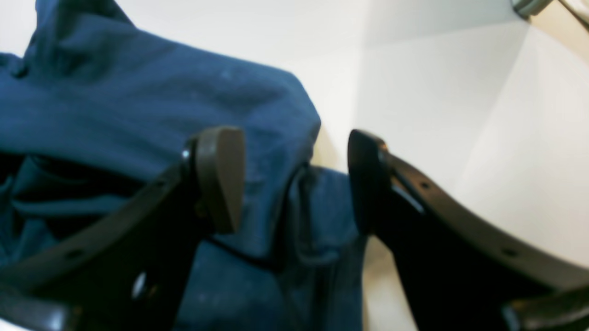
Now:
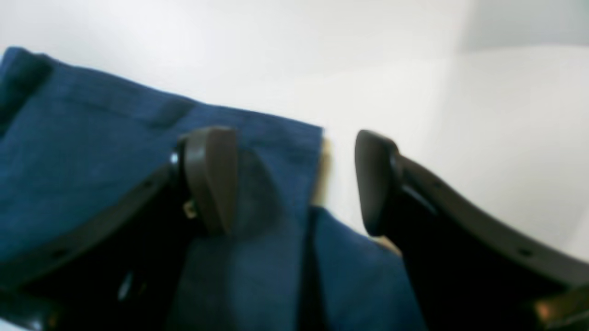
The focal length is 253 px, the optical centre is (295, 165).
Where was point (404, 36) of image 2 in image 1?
[326, 42]
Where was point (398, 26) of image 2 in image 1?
[321, 37]
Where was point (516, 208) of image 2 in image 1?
[422, 135]
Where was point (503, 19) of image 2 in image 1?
[383, 31]
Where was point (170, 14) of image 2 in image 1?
[178, 37]
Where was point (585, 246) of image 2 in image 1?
[476, 156]
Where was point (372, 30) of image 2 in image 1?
[305, 40]
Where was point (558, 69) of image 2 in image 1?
[423, 54]
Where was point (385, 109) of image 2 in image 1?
[322, 81]
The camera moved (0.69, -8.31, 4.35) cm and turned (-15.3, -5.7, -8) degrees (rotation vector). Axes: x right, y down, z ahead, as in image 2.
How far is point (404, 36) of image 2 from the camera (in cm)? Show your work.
In image 1: (326, 42)
Lens distortion: small
Without the rotation = (326, 42) rotated by (15.3, 5.7, 8) degrees = (387, -52)
Parallax in y = -52 − 36 = -88 px
Pixels from centre = -52 − 165 = -217 px
Depth = (focal length × move down − pixels from centre × move ahead) / parallax = (253 × (-8.31) − (-217) × 4.35) / (-88) = (-2102.43 − (-943.95)) / (-88) = -1158.48 / (-88) = 13.2 cm
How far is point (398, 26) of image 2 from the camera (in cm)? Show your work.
In image 1: (321, 37)
Lens distortion: small
Without the rotation = (321, 37) rotated by (15.3, 5.7, 8) degrees = (382, -59)
Parallax in y = -59 − 26 = -85 px
Pixels from centre = -59 − 165 = -224 px
Depth = (focal length × move down − pixels from centre × move ahead) / parallax = (253 × (-8.31) − (-224) × 4.35) / (-85) = (-2102.43 − (-974.4)) / (-85) = -1128.03 / (-85) = 13.3 cm
